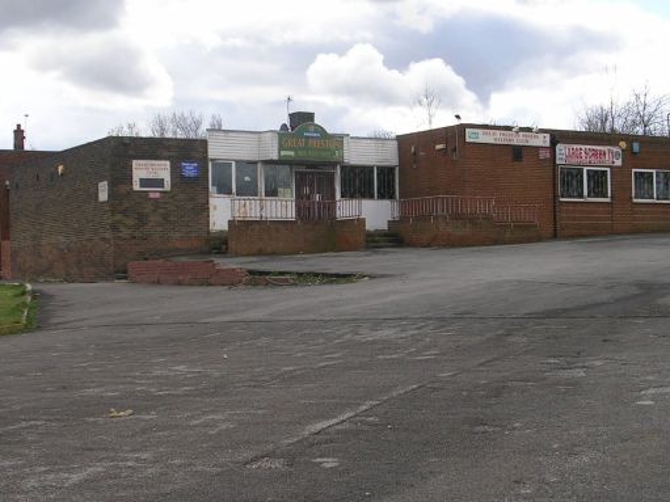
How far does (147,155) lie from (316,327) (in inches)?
619

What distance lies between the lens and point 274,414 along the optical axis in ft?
20.6

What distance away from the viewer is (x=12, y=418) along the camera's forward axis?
6596 mm

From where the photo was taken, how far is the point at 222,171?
2738cm

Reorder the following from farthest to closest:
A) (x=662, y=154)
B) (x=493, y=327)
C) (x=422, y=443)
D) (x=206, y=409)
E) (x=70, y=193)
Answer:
(x=662, y=154) > (x=70, y=193) > (x=493, y=327) > (x=206, y=409) > (x=422, y=443)

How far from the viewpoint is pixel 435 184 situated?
2933 centimetres

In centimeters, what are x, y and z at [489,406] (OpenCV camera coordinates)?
(119, 120, 622)

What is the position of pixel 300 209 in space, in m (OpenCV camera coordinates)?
(-1.20, -1.48, 28.33)

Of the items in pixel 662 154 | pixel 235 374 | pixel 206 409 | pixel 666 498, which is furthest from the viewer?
pixel 662 154

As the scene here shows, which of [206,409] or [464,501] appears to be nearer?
[464,501]

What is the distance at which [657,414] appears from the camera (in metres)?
5.79

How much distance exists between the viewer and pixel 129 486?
183 inches

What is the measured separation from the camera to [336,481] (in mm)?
4617

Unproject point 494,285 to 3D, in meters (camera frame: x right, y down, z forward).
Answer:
(2.92, 0.62, 14.70)

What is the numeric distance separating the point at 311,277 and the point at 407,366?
414 inches

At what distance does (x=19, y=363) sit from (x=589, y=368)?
6.62 m

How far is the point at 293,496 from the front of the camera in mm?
4399

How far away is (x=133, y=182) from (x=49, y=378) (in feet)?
57.1

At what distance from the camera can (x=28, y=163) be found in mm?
32729

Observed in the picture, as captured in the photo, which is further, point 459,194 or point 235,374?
point 459,194

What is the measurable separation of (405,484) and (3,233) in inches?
1459

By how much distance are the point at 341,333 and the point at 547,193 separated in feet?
70.3

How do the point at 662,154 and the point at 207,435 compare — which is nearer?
the point at 207,435
